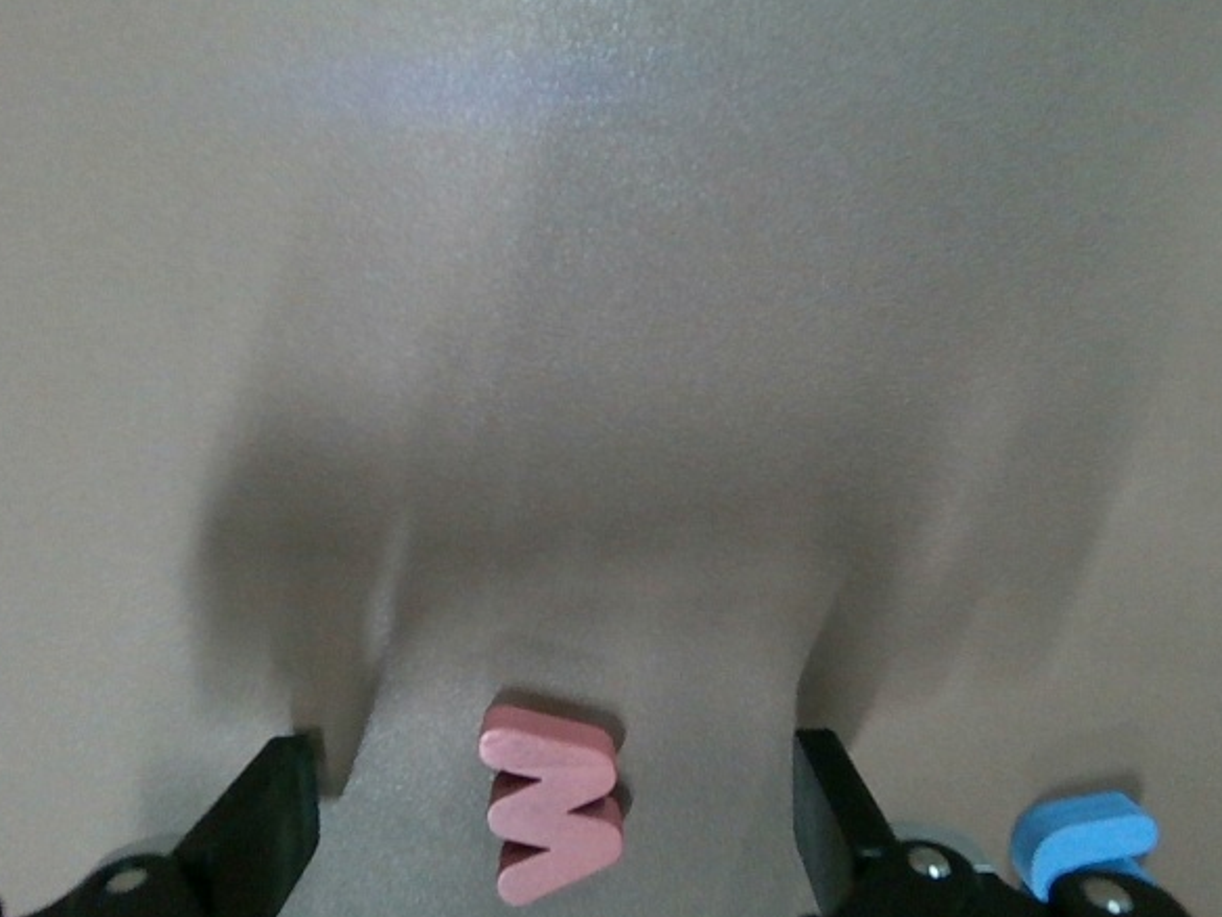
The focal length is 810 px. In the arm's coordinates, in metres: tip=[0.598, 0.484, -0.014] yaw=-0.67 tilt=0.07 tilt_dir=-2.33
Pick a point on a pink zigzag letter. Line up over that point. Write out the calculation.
Pink zigzag letter: at (559, 769)
Spot straight below the gripper: (555, 744)
Gap right in the picture: about 0.002 m
Gap up in the picture: about 0.007 m, ignoring height (the point only appears below the landing spot because of the viewpoint)
Picture right, in the arm's axes = (cos(yaw), sin(yaw)) = (cos(-0.67), sin(-0.67)) = (0.784, -0.621)
Picture up, in the arm's axes = (-sin(yaw), cos(yaw)) = (0.621, 0.784)
Move = gap right * picture right + gap up * picture up = 0.002 * (0.784, -0.621) + 0.007 * (0.621, 0.784) = (0.006, 0.004) m
Target = tip + move = (0.598, 0.484) + (0.006, 0.004) = (0.604, 0.488) m
Length of the move = sqrt(0.006^2 + 0.004^2) = 0.007 m
Lined up to begin with (within 0.02 m)? 0.007 < 0.02, so yes
